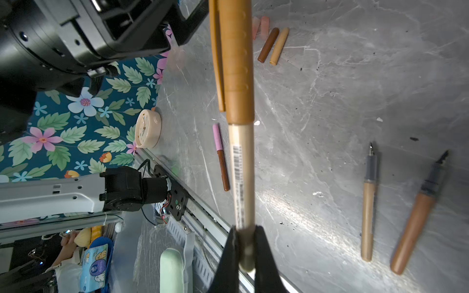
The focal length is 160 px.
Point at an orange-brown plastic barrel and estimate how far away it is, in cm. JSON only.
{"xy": [424, 204], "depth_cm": 15.7}
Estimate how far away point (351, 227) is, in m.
0.20
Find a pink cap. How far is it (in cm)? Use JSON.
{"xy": [217, 137], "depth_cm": 35.5}
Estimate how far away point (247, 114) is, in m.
0.07
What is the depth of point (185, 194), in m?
0.41
